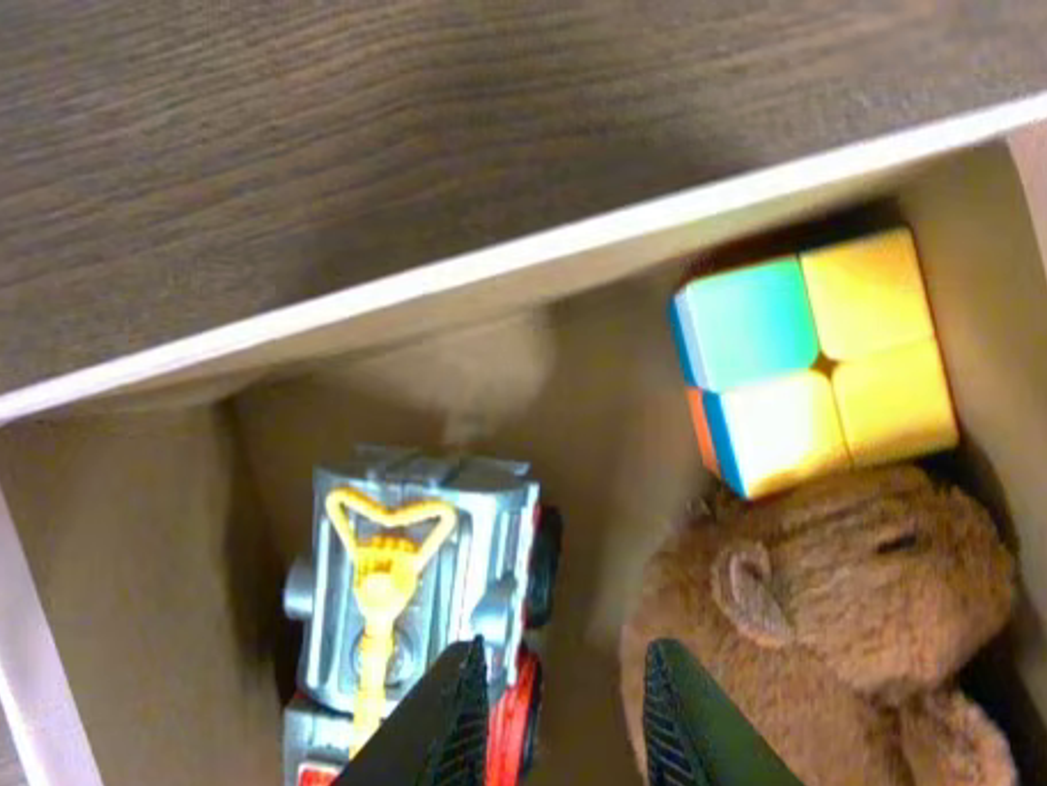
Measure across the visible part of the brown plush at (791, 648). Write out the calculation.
Physical size ≈ 7.3 cm
Edge pixels: (620, 652), (981, 645)
Size in pixels = √((981 - 620)² + (652 - 645)²) = 361 px
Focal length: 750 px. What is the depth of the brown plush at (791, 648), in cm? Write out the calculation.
Depth = focal length × physical size / size in pixels = 750 × 7.3 / 361 = 15.2 cm
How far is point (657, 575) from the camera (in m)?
0.17
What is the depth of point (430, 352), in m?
0.22
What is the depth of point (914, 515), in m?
0.15
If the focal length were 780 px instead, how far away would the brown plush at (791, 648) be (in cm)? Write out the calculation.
Depth = focal length × physical size / size in pixels = 780 × 7.3 / 361 = 15.8 cm
